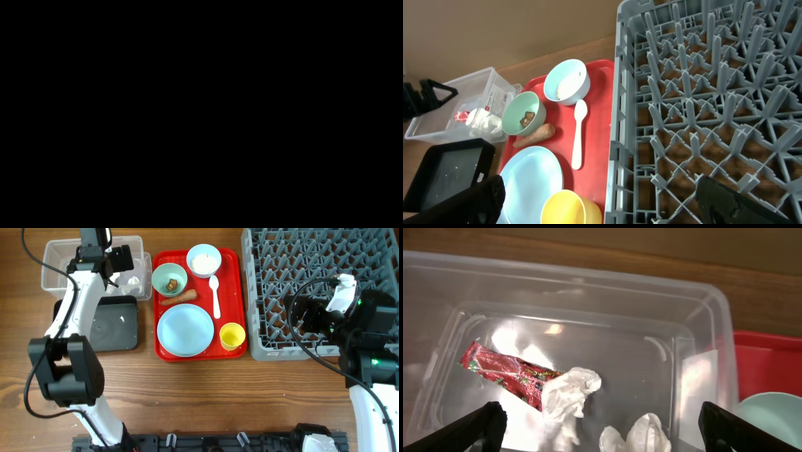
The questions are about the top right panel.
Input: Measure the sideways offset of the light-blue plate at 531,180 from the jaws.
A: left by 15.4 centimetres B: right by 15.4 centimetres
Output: A
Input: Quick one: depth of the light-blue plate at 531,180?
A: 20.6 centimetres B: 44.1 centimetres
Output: B
